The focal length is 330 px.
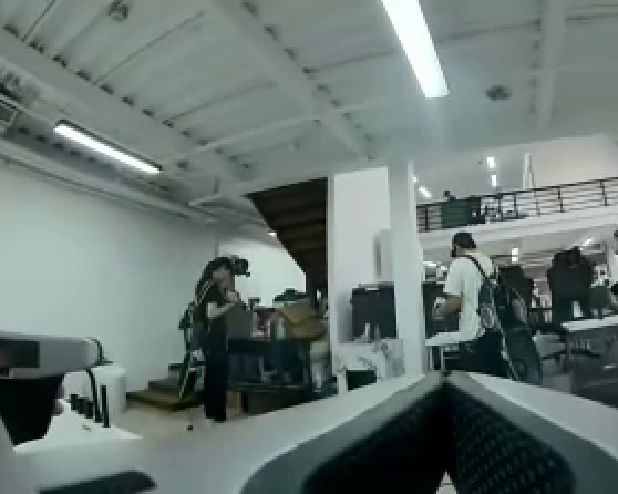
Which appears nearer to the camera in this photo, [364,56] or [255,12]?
[255,12]

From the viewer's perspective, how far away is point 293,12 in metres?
2.091

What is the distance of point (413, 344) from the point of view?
3.216 meters

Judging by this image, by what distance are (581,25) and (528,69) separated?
0.653 metres

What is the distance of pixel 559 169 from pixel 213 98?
4908mm

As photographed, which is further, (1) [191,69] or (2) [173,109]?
(2) [173,109]

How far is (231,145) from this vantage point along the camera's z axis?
4.268 metres

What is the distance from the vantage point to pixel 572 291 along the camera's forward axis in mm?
2612

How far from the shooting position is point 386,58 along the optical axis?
2.442 m

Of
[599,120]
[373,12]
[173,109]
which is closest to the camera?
[373,12]

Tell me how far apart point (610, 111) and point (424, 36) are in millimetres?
2493

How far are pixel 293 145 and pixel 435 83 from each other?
2327mm

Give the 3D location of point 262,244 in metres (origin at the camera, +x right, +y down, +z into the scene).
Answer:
(-0.850, -0.038, 6.465)

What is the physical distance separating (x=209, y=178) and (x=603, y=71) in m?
5.149

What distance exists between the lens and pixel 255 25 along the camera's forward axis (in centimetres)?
218.6

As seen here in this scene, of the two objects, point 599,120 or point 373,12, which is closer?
point 373,12

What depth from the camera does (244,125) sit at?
3.810 meters

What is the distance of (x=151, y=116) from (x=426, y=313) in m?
3.680

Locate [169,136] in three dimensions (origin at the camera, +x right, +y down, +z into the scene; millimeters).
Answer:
(-1666, -1216, 3958)

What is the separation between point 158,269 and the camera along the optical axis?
5.696 m

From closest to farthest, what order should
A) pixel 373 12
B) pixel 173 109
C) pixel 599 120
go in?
pixel 373 12
pixel 599 120
pixel 173 109

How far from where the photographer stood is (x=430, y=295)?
11.218 ft

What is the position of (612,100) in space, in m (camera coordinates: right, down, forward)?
(3.026, -1.545, 2.291)
